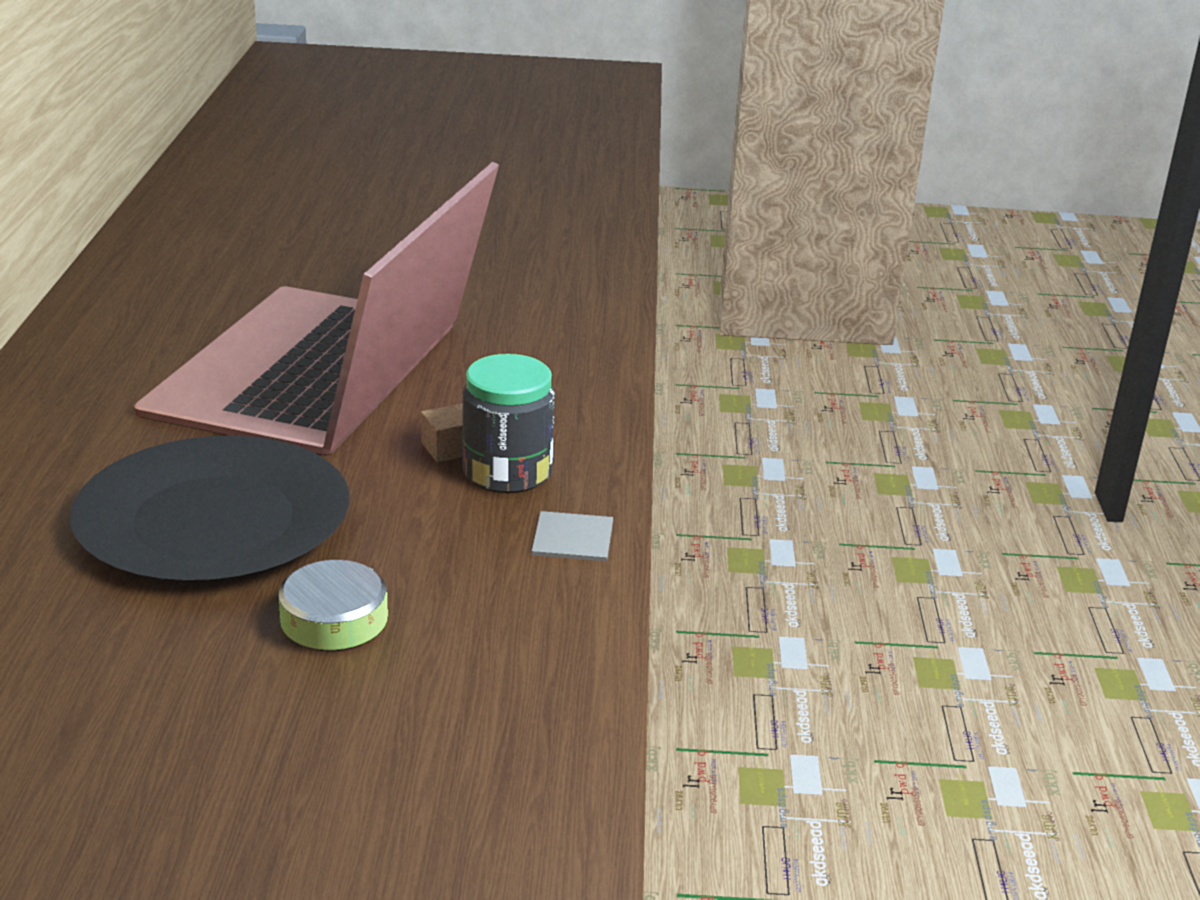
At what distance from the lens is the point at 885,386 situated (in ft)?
11.630

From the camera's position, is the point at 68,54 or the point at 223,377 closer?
the point at 223,377

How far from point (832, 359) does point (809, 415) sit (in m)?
0.285

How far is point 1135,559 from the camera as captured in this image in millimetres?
2977

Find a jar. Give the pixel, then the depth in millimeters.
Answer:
(508, 423), 1435 millimeters

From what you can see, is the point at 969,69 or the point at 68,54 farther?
the point at 969,69

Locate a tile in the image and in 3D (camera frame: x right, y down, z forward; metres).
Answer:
(573, 536), at (-0.023, 0.076, 1.412)

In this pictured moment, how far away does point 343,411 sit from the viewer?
1.503m

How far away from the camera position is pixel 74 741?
115.6cm

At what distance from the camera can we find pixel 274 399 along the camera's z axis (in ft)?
5.219

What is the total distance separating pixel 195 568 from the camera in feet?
4.367

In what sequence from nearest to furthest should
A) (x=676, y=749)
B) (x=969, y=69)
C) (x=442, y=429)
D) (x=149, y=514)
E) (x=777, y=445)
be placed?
(x=149, y=514) → (x=442, y=429) → (x=676, y=749) → (x=777, y=445) → (x=969, y=69)

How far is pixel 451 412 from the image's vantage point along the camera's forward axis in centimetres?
153.4

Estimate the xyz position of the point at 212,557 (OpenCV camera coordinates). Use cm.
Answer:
(-32.9, 9.1, 136.0)

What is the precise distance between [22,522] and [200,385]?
266 millimetres

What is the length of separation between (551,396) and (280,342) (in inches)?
15.25

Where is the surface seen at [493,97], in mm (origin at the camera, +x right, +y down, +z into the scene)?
(-166, -550, 2498)

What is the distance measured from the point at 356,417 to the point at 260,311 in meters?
0.279

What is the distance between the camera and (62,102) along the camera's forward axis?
5.984ft
